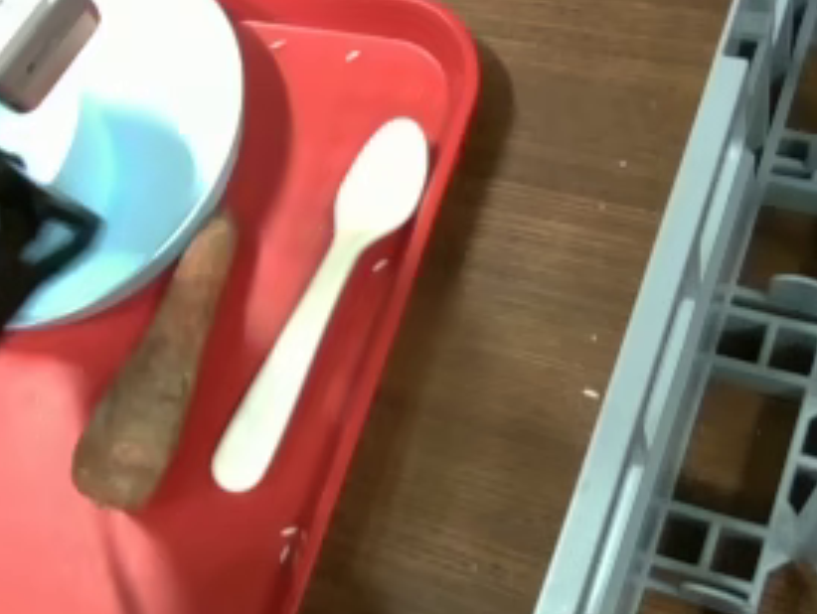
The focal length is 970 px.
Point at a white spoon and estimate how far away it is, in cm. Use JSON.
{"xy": [383, 189], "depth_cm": 38.0}
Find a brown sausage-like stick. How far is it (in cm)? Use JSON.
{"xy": [123, 451], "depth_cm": 34.5}
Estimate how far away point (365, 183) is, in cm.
38.3
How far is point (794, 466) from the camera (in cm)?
30.7
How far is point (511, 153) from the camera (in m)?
0.39
